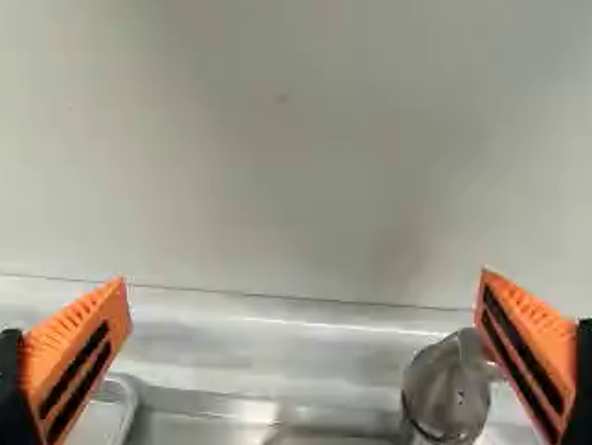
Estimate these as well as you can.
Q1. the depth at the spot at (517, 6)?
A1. Close to 194 millimeters.

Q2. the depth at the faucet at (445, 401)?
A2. Close to 243 millimeters.

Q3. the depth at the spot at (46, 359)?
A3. Close to 132 millimeters.

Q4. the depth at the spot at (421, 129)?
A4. Close to 251 millimeters.

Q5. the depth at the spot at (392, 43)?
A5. Close to 214 millimeters.

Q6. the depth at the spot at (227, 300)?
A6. Close to 402 millimeters.

